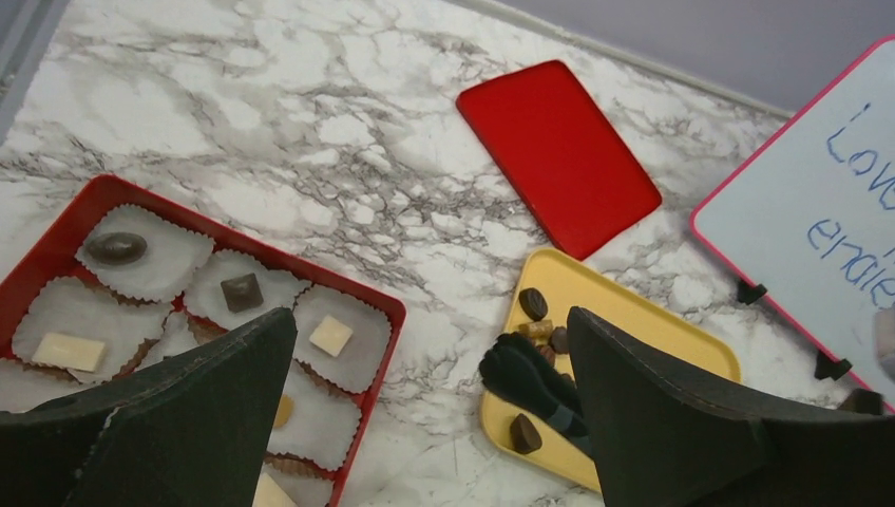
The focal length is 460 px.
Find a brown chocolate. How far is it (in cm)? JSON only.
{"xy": [527, 440], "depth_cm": 40.4}
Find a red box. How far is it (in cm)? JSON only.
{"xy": [48, 263], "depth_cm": 31.4}
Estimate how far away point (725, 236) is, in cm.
58.7
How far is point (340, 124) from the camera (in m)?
0.483
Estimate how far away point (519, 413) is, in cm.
42.5
